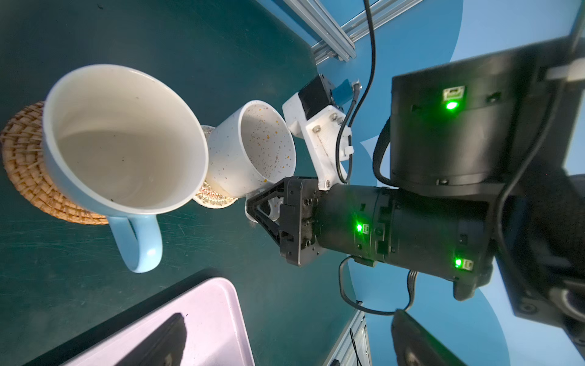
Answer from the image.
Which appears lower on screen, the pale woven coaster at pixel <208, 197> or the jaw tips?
In the frame, the jaw tips appear lower than the pale woven coaster at pixel <208, 197>.

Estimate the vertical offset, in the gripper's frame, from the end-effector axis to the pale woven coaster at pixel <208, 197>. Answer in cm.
For the arm to point straight at the pale woven coaster at pixel <208, 197>, its up/down shift in gripper coordinates is 2.6 centimetres down.

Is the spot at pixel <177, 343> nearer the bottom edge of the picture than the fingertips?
Yes.

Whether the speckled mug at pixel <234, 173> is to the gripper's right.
no

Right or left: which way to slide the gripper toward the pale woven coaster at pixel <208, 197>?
Left, that's it.

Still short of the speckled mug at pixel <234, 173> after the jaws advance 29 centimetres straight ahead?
no

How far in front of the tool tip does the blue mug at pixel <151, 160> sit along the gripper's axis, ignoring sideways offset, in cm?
The blue mug at pixel <151, 160> is 12.7 centimetres ahead.

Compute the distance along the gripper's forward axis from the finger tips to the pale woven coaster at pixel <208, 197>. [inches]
7.0 inches forward.

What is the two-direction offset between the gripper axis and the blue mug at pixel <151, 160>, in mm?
Aligning the claw with the blue mug at pixel <151, 160> in the end effector's frame takes 126 millimetres to the left and 34 millimetres up.

